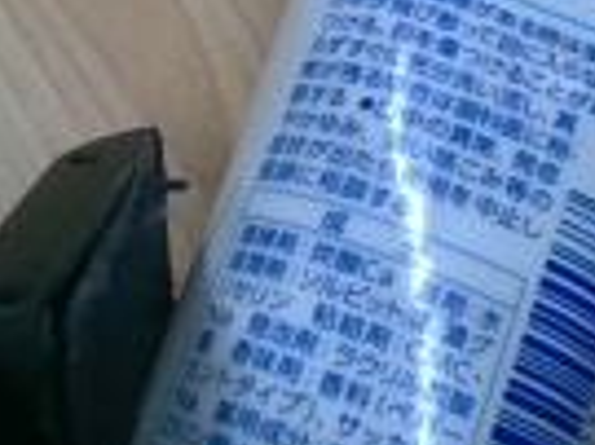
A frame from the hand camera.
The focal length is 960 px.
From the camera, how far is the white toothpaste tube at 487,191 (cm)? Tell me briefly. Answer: Depth: 8.6 cm.
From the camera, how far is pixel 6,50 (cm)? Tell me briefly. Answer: Depth: 12.0 cm.
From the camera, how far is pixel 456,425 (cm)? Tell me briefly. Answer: Depth: 8.3 cm.
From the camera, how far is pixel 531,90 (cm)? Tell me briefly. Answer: Depth: 9.0 cm.
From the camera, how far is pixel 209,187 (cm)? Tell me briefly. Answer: Depth: 11.7 cm.
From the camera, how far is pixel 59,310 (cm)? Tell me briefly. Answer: Depth: 6.6 cm.
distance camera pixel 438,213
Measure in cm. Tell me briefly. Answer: Somewhere near 8.6 cm.
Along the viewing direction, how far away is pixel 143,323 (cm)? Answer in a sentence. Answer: The camera is 8.2 cm from pixel 143,323.
